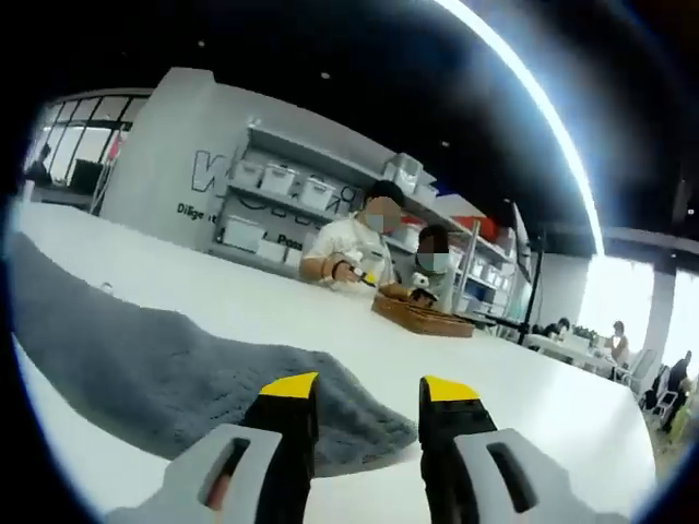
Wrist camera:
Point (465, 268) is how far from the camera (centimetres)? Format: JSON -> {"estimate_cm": 296.1}
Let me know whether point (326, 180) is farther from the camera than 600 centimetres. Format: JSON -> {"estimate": false}
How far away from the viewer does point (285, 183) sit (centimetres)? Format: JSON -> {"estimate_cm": 184.3}
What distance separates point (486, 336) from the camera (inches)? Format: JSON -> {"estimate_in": 38.4}
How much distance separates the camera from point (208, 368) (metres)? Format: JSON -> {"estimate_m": 0.153}
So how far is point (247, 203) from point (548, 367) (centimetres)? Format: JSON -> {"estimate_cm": 281.0}
